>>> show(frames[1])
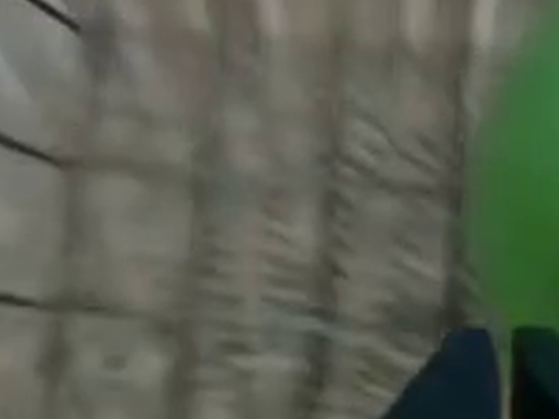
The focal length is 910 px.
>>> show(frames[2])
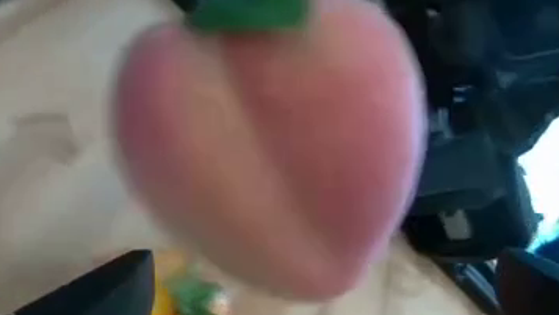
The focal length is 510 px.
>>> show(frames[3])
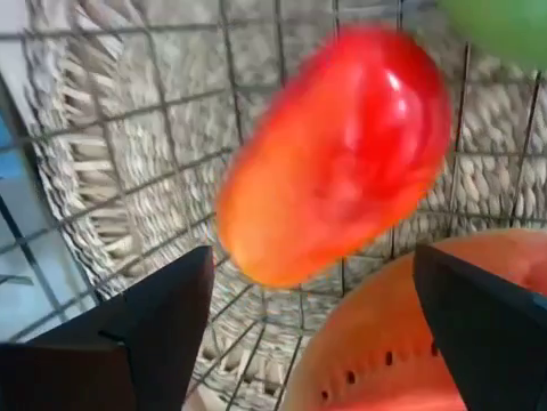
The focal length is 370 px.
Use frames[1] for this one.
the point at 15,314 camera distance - 191 millimeters
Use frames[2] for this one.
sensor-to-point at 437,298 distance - 520 millimeters
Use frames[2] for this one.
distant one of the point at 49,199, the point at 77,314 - the point at 49,199
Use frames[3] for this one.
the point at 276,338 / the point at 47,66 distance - 217 millimeters
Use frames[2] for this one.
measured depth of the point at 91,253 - 281 millimeters
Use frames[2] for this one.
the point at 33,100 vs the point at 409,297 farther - the point at 409,297
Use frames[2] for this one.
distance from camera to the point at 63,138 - 306 millimeters
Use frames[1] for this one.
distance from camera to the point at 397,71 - 189 millimeters
